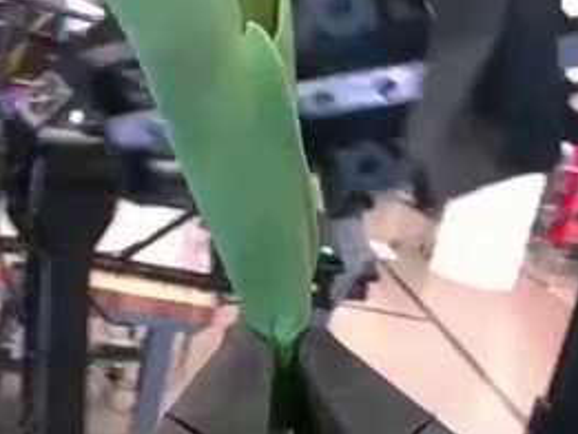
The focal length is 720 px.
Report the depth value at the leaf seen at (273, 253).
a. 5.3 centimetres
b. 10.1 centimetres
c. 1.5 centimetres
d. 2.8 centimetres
b. 10.1 centimetres

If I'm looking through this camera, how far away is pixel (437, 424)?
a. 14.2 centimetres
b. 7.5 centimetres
b. 7.5 centimetres

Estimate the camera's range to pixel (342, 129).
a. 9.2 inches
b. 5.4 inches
a. 9.2 inches

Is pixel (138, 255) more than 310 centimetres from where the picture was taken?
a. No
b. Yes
a. No

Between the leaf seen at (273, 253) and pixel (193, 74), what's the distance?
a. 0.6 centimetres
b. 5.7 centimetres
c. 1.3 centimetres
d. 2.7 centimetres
d. 2.7 centimetres

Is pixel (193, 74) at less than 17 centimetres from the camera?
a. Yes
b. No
a. Yes

